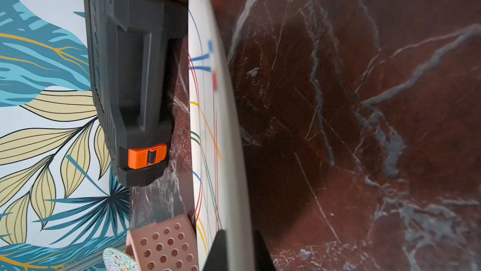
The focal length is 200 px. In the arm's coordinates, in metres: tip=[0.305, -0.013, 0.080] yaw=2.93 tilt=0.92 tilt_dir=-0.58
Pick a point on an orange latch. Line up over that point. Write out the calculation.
Orange latch: at (143, 158)
Going straight down, the gripper lands at: (317, 192)
Gap right in the picture ≈ -0.249 m
Gap up in the picture ≈ -0.034 m, ignoring height (the point only appears above the landing spot because of the viewpoint)
Picture right, in the arm's axes = (cos(yaw), sin(yaw)) = (cos(2.93), sin(2.93)) = (-0.978, 0.210)
Picture up, in the arm's axes = (-sin(yaw), cos(yaw)) = (-0.210, -0.978)
Move = gap right × picture right + gap up × picture up = -0.249 × (-0.978, 0.210) + (-0.034) × (-0.210, -0.978) = (0.251, -0.019) m
Goal = tip + move = (0.305, -0.013) + (0.251, -0.019) = (0.556, -0.032) m
Distance to move = √(0.251² + (-0.019)²) = 0.252 m
Lined up to begin with (within 0.02 m)? 0.252 ≥ 0.02, so no
